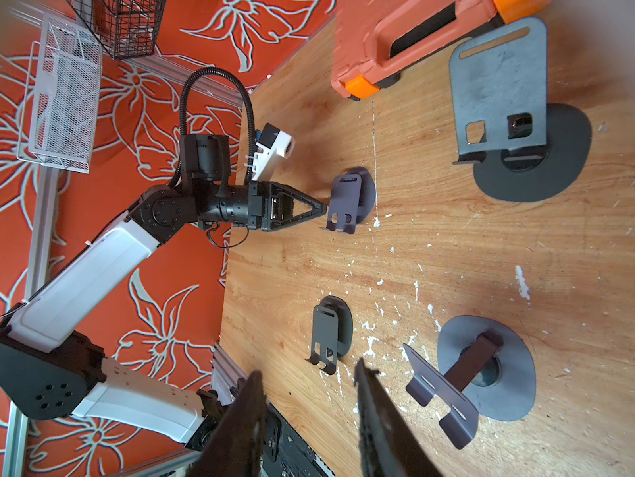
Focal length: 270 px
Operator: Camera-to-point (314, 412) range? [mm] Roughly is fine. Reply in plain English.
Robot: Seen from the camera, point (314, 412) lies at a depth of 443 mm.
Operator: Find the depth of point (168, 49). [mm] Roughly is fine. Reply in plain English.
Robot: Point (168, 49) lies at roughly 667 mm from the camera.
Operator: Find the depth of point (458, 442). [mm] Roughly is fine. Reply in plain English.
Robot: Along the camera's viewing axis, point (458, 442) is 219 mm out.
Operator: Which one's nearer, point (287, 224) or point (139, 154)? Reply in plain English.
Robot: Point (287, 224) and point (139, 154) differ in depth, and the closer of them is point (287, 224).
